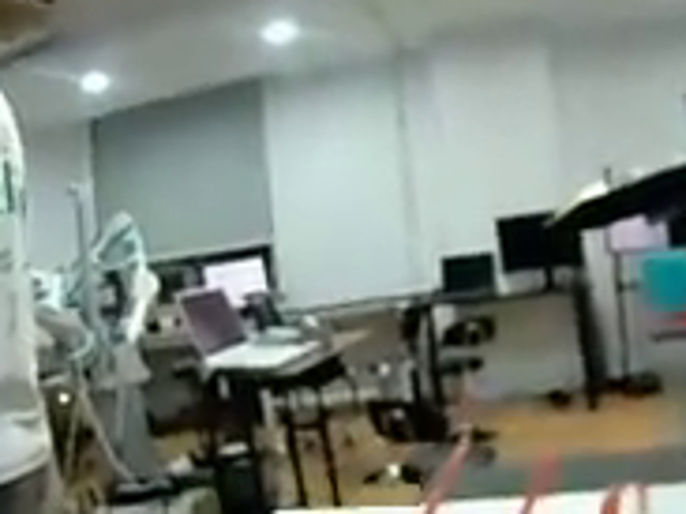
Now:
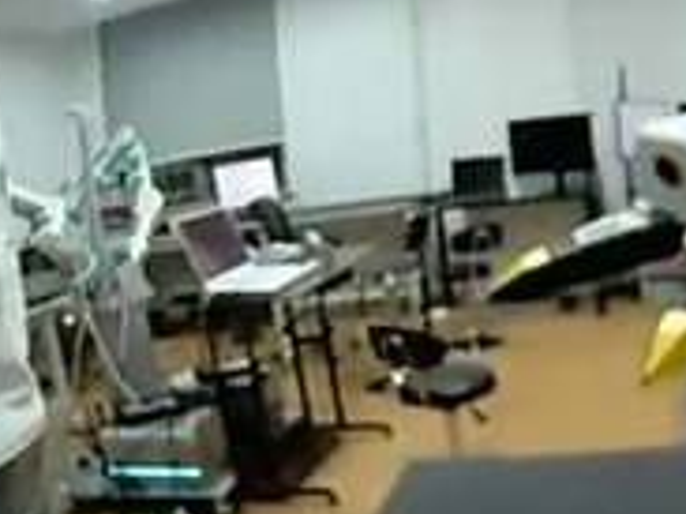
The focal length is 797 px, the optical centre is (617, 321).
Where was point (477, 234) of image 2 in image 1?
[469, 328]
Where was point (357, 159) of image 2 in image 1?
[346, 260]
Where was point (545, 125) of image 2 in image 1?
[533, 221]
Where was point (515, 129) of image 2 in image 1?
[503, 226]
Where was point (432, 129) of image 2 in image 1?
[420, 229]
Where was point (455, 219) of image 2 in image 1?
[445, 315]
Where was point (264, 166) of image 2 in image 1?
[254, 266]
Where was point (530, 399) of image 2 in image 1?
hidden
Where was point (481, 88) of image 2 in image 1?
[468, 186]
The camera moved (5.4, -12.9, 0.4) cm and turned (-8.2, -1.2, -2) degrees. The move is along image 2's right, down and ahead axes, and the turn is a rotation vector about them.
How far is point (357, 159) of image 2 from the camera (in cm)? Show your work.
Same point in image 1: (346, 260)
Lens distortion: too large to triangulate
Depth by eye ~ 485.4 cm
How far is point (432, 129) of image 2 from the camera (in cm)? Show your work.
Same point in image 1: (420, 229)
Lens distortion: too large to triangulate
Depth by eye ~ 480.4 cm
